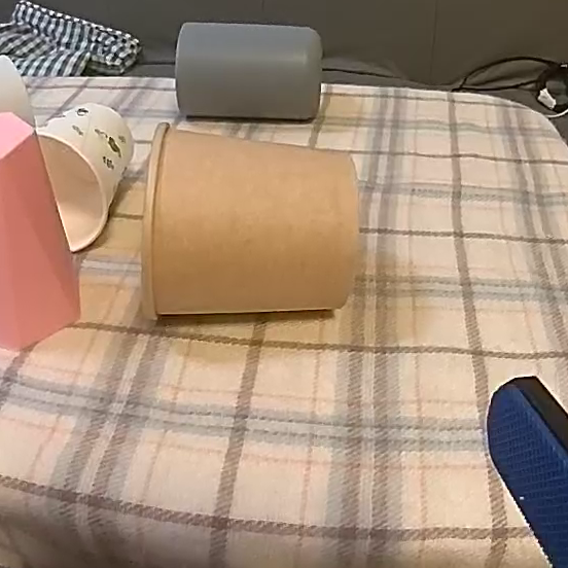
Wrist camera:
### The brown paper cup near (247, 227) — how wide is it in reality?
About 8.6 cm.

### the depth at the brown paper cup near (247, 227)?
About 25.3 cm.

